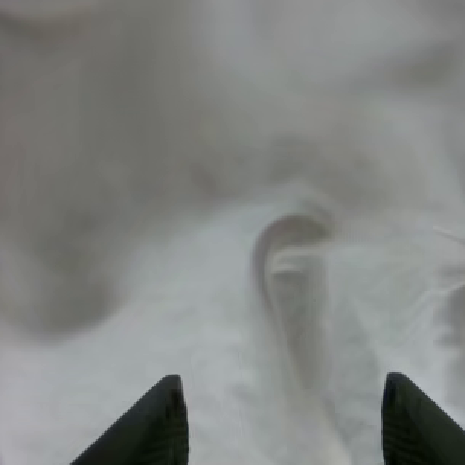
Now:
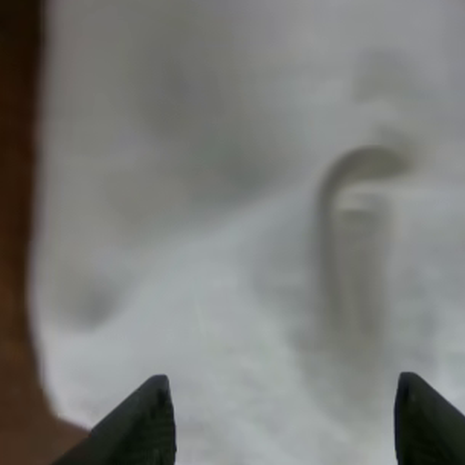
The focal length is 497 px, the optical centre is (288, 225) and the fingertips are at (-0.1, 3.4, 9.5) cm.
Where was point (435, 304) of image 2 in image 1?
[375, 347]
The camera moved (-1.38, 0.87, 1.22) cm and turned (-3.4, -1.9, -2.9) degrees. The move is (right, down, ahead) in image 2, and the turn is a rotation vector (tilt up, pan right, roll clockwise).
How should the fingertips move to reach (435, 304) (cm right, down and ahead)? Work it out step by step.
Match in image 1: (375, 347)
Lens distortion: small
With the camera's turn undone = (375, 347) rotated by (3.4, 1.9, 2.9) degrees = (385, 321)
Shift in x = 385 − 435 = -50 px
Pixels from centre = 385 − 288 = 97 px
Depth = (focal length × move right − pixels from centre × move ahead) / shift = (497 × (-1.38) − 97 × 1.22) / (-50) = (-685.86 − 118.34) / (-50) = -804.2 / (-50) = 16.1 cm
Right of the camera = (x − centre x) × depth / focal length = (435 − 288) × 16.1 / 497 = 4.8 cm
Down from the camera = (y − centre y) × depth / focal length = (304 − 225) × 16.1 / 497 = 2.6 cm
From the fingertips = (right, down, depth) − fingertips = (4.8, 2.6, 16.1) − (-0.1, 3.4, 9.5) = (4.9, -0.8, 6.6) cm
Between the fingers? no
